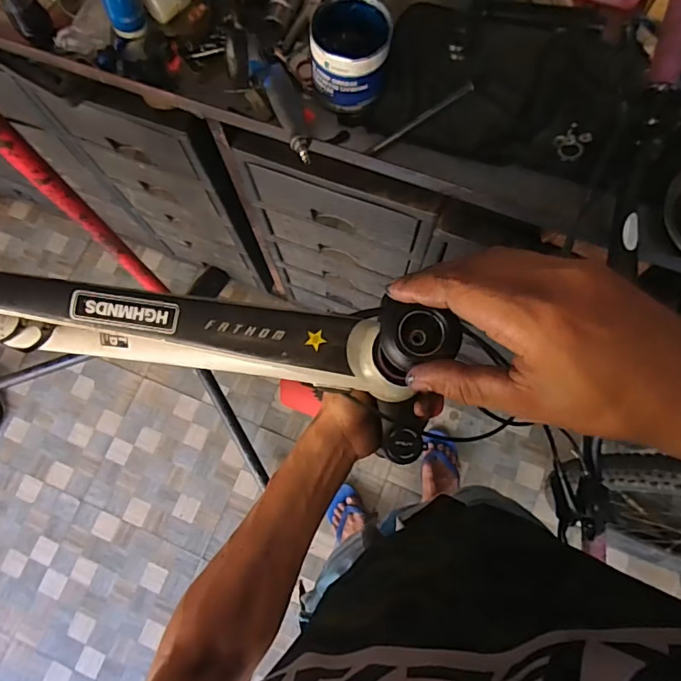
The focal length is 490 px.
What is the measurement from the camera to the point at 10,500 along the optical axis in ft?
4.486

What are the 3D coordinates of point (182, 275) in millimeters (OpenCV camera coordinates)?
(-506, -206, 1547)

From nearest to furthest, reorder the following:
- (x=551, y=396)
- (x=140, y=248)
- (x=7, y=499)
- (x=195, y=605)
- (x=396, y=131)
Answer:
1. (x=551, y=396)
2. (x=195, y=605)
3. (x=396, y=131)
4. (x=7, y=499)
5. (x=140, y=248)

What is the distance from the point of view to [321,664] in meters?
0.261

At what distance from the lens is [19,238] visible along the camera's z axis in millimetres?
1604

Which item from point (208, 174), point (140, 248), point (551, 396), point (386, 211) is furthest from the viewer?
point (140, 248)

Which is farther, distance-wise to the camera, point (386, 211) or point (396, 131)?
point (386, 211)

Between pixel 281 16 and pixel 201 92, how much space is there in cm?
15.3

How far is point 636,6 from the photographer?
2.286 ft

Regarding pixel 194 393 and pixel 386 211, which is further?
pixel 194 393

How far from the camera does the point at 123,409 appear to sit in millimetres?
1430

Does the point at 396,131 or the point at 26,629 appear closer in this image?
the point at 396,131

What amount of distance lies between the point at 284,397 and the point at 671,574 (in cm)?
124.1

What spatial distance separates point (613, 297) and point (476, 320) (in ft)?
0.192

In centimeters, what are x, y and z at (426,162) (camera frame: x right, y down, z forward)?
(11.3, -23.7, 66.2)

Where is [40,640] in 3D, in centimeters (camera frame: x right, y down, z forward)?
(-80.5, 80.7, 125.5)

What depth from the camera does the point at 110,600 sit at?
1.290 m

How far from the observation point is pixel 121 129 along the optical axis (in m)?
0.880

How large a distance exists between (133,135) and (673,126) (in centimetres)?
82.2

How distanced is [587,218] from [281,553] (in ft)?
1.677

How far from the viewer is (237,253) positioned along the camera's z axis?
128.0 cm

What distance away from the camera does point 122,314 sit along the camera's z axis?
14.93 inches

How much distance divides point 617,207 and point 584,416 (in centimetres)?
47.4
